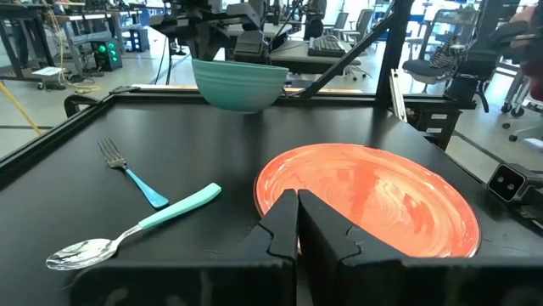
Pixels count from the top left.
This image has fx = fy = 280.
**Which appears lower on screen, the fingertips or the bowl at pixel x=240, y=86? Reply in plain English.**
In the camera image, the fingertips appear lower than the bowl at pixel x=240, y=86.

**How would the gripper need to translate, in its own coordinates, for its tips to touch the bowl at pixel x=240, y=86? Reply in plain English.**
Seen from the gripper's frame, the fingertips reach the bowl at pixel x=240, y=86 by moving 0.058 meters left, 0.014 meters up and 0.302 meters forward.

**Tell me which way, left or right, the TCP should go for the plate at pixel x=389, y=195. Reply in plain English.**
In this image, the plate at pixel x=389, y=195 sits on the gripper's right.

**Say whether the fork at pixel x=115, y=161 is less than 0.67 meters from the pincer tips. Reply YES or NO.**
YES

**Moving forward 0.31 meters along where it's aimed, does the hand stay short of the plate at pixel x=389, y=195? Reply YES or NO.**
NO

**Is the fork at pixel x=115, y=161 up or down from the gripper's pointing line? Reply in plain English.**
In the gripper frame, pointing straight at the fork at pixel x=115, y=161 requires the gripper to move down.

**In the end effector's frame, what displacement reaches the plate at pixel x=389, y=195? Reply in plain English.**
Measured from the fingertips in the gripper's own frame, the plate at pixel x=389, y=195 lies 0.148 meters right, 0.125 meters down and 0.240 meters forward.

